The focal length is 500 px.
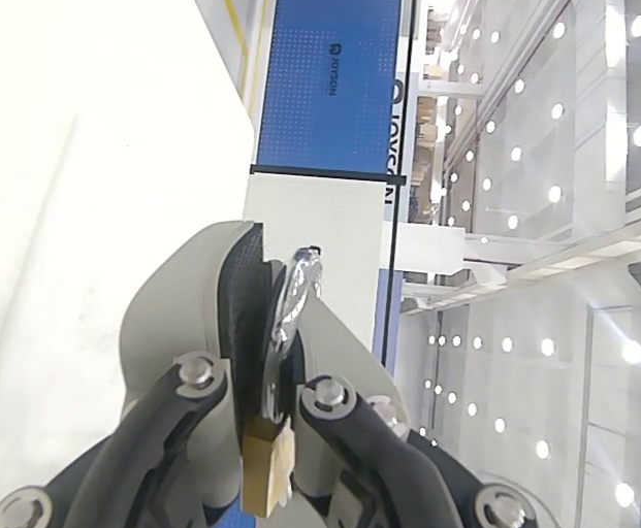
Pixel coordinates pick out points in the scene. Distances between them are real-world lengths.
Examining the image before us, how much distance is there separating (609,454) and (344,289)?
391.7 centimetres

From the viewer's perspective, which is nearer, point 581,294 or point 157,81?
point 157,81

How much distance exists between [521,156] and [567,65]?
1094 mm

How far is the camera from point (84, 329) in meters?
0.35

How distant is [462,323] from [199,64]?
7.10m

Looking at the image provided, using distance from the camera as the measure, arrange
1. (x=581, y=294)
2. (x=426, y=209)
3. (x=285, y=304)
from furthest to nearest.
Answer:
(x=426, y=209) → (x=581, y=294) → (x=285, y=304)

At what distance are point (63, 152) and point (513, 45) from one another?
252.19 inches

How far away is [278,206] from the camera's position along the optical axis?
3.40 m

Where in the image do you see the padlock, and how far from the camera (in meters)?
[266, 471], 0.116 meters

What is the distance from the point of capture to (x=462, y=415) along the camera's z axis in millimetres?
7039

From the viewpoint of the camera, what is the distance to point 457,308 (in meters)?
7.29

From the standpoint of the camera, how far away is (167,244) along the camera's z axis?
19.38 inches

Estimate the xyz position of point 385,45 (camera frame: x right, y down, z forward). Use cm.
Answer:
(45.0, -151.2, 347.3)

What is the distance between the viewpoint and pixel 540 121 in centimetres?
587.4

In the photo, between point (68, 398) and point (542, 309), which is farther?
point (542, 309)

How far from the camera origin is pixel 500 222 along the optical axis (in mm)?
6498

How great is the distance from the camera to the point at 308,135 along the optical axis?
3.44 meters

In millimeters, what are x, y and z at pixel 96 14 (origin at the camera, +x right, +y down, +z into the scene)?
(-146, -164, 309)
